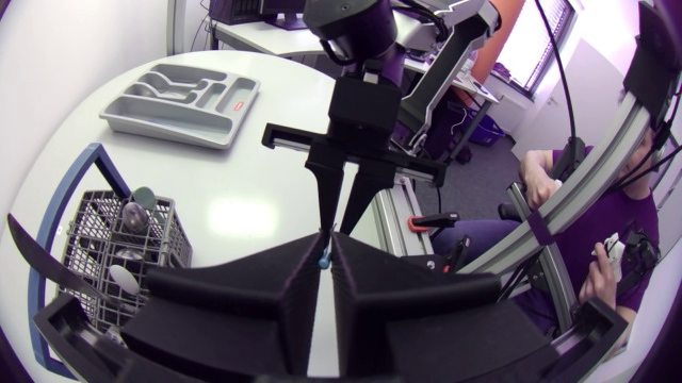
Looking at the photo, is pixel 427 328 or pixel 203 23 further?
pixel 203 23

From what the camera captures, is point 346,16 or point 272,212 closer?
point 346,16

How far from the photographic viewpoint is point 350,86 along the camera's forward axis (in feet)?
0.457

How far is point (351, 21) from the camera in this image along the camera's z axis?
12.8 cm

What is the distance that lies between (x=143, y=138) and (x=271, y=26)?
1.079m

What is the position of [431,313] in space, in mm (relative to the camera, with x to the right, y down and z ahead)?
(19, 26, 37)

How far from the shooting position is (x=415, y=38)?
0.178 metres

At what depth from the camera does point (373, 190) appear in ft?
0.618

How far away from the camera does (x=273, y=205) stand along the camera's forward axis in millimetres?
404

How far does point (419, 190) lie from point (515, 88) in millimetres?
2490

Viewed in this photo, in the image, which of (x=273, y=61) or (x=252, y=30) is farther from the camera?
(x=252, y=30)

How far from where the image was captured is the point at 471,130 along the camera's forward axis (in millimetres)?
1751

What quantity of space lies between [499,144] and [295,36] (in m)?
3.084

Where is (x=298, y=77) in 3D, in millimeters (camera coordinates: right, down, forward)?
(-108, -323, 759)

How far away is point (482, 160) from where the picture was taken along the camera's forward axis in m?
2.290

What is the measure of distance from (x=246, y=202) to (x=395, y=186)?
0.280 metres

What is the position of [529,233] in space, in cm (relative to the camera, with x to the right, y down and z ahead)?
(18.4, 5.6, 16.4)

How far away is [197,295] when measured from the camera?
3.6cm

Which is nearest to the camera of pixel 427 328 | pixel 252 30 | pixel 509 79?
pixel 427 328

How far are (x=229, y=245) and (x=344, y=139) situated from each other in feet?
0.847

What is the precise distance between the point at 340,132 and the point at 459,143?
2.047 m

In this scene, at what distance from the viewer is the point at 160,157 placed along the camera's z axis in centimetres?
39.7

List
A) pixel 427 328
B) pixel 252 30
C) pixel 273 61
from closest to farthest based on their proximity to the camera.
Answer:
1. pixel 427 328
2. pixel 273 61
3. pixel 252 30
